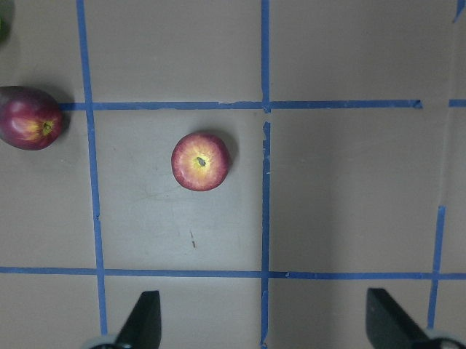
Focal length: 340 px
(1) Work out how the tool tip must move in its own frame to touch the red apple at (31, 118).
Solution: 26.8 cm left, 10.2 cm up, 27.4 cm forward
